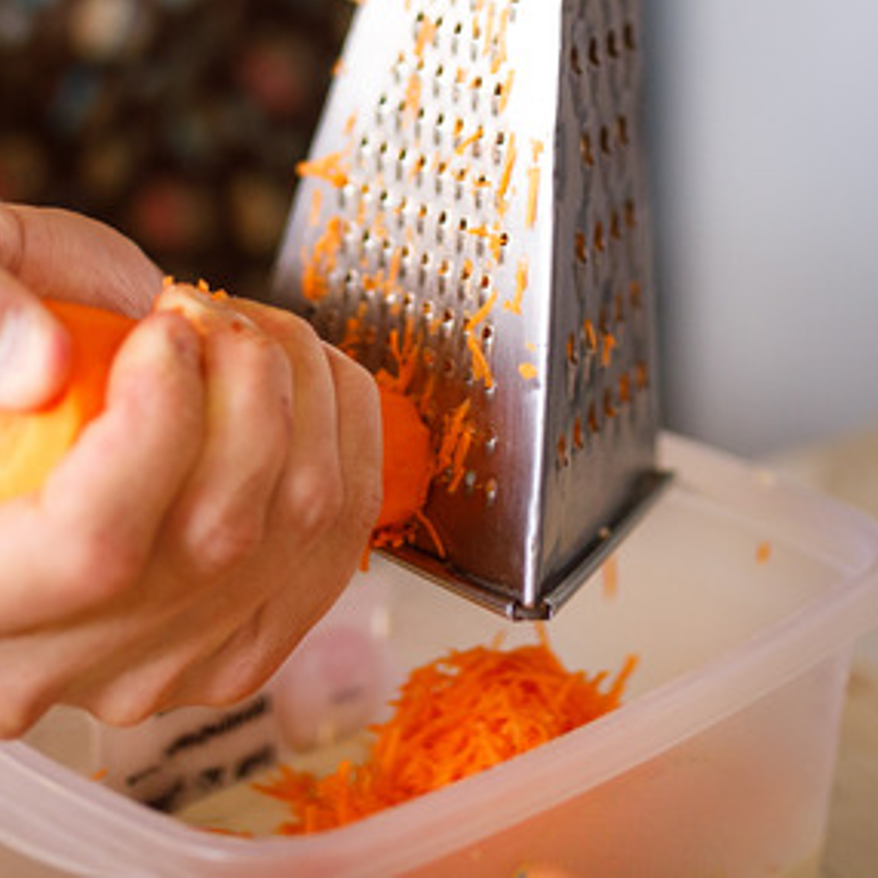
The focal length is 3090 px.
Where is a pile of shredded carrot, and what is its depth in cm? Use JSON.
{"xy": [449, 732], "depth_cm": 68.2}
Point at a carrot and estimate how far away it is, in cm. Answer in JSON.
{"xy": [56, 428], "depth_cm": 58.2}
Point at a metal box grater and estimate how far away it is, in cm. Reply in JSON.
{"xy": [498, 176], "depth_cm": 66.9}
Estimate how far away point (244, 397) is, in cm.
57.6
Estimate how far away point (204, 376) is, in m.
0.579
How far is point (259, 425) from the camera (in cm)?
57.6
